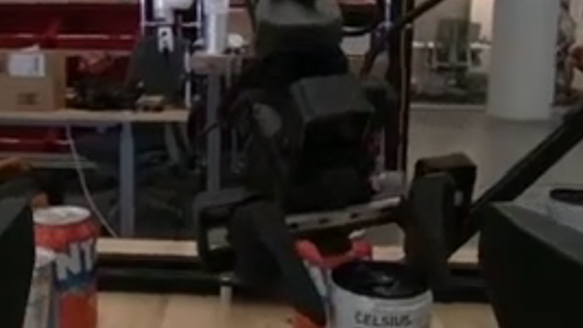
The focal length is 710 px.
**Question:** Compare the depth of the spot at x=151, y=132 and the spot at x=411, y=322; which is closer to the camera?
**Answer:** The spot at x=411, y=322.

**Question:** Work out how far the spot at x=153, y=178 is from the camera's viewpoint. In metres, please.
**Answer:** Approximately 3.36m.

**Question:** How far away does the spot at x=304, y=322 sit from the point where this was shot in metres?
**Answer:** Approximately 0.62m.

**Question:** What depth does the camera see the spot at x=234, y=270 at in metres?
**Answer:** Approximately 0.45m.

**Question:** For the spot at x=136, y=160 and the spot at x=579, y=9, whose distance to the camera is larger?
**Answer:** The spot at x=579, y=9.

